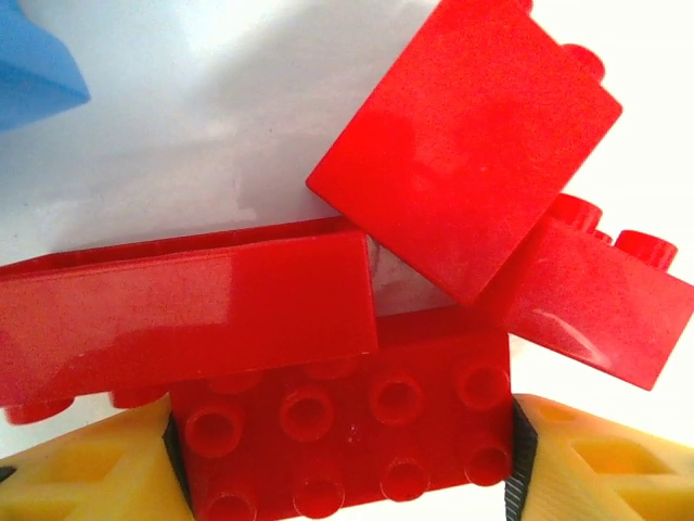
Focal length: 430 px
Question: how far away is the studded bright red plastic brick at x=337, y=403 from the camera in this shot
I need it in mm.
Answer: 77

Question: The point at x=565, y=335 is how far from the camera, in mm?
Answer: 68

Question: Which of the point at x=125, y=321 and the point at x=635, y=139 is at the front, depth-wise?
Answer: point at x=125, y=321

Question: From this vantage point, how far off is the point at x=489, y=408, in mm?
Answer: 80

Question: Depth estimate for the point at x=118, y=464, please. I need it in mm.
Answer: 64

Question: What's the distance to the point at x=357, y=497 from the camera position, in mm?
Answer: 80

